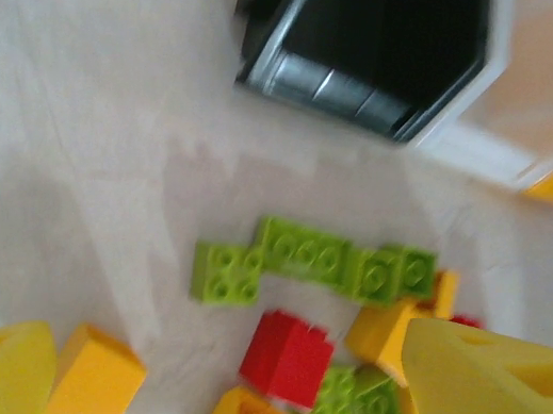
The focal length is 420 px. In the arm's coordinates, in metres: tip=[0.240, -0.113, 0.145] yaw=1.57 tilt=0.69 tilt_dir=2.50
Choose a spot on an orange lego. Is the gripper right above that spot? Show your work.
Orange lego: pixel (99, 378)
Going straight down, the gripper lands at: (110, 273)
Offset right in the picture: about -0.009 m
Offset up in the picture: about -0.042 m
Picture right, in the arm's axes = (cos(yaw), sin(yaw)) = (cos(1.57), sin(1.57)) = (0.001, 1.000)
Picture up, in the arm's axes = (-sin(yaw), cos(yaw)) = (-1.000, 0.001)
Move = offset right * picture right + offset up * picture up = -0.009 * (0.001, 1.000) + (-0.042) * (-1.000, 0.001) = (0.042, -0.009) m
Target = tip + move = (0.240, -0.113) + (0.042, -0.009) = (0.282, -0.122) m
Length of the move = sqrt(0.042^2 + (-0.009)^2) = 0.043 m
Lined up (within 0.02 m)? 0.043 >= 0.02, so no
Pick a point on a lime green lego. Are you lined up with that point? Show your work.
Lime green lego: pixel (227, 271)
Going straight down, the gripper lands at: (110, 273)
Offset right in the picture: about 0.056 m
Offset up in the picture: about -0.001 m
Picture right, in the arm's axes = (cos(yaw), sin(yaw)) = (cos(1.57), sin(1.57)) = (0.001, 1.000)
Picture up, in the arm's axes = (-sin(yaw), cos(yaw)) = (-1.000, 0.001)
Move = offset right * picture right + offset up * picture up = 0.056 * (0.001, 1.000) + (-0.001) * (-1.000, 0.001) = (0.001, 0.056) m
Target = tip + move = (0.240, -0.113) + (0.001, 0.056) = (0.241, -0.057) m
Length of the move = sqrt(0.001^2 + 0.056^2) = 0.056 m
Lined up (within 0.02 m)? 0.056 >= 0.02, so no
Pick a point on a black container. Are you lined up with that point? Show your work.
Black container: pixel (367, 32)
Going straight down, the gripper lands at: (110, 273)
Offset right in the picture: about 0.171 m
Offset up in the picture: about 0.154 m
Picture right, in the arm's axes = (cos(yaw), sin(yaw)) = (cos(1.57), sin(1.57)) = (0.001, 1.000)
Picture up, in the arm's axes = (-sin(yaw), cos(yaw)) = (-1.000, 0.001)
Move = offset right * picture right + offset up * picture up = 0.171 * (0.001, 1.000) + 0.154 * (-1.000, 0.001) = (-0.154, 0.171) m
Target = tip + move = (0.240, -0.113) + (-0.154, 0.171) = (0.086, 0.058) m
Length of the move = sqrt((-0.154)^2 + 0.171^2) = 0.230 m
Lined up (within 0.02 m)? 0.230 >= 0.02, so no
